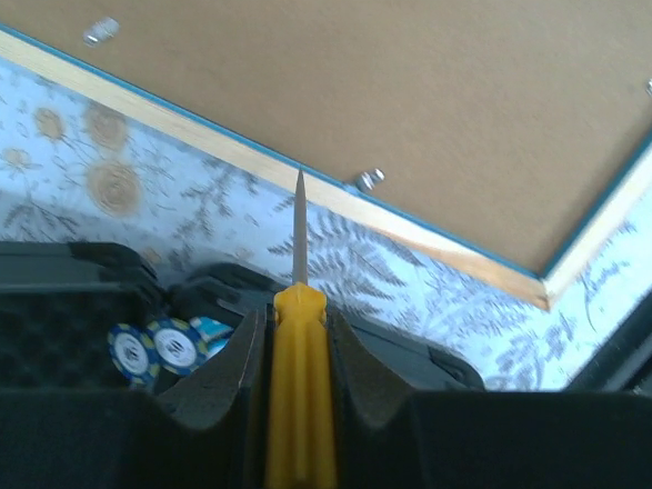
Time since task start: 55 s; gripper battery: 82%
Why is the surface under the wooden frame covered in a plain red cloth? It isn't plain red; it is a pale surface with a pattern of flowers and ferns.
Need to know the nearer one: the small metal clip located at (369, 180) or the spot at pixel (262, 269). Tell me briefly. The small metal clip located at (369, 180) is closer.
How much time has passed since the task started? 55 seconds
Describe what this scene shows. A yellow-handled tool with a pointed metal tip is held upright in the middle of the view, between dark gripper parts. Behind it is a brown board in a pale wooden frame with small metal pieces on it, resting on a surface with a floral and fern pattern. A black case or tray with some round blue and white items sits at the lower left.
What distance is the spot at pixel (249, 117) from the camera at (centimeters)? Tell me briefly. It's about 27.1 centimeters away.
Can you tell me which is farther away, the point located at (299, 418) or the spot at pixel (33, 159)? Tell me briefly. It would be the spot at pixel (33, 159).
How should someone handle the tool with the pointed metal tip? Carefully
What is the Euclidean distance between the point located at (299, 418) and the spot at pixel (33, 159) (centimeters)? Tell me briefly. About 29.7 centimeters.
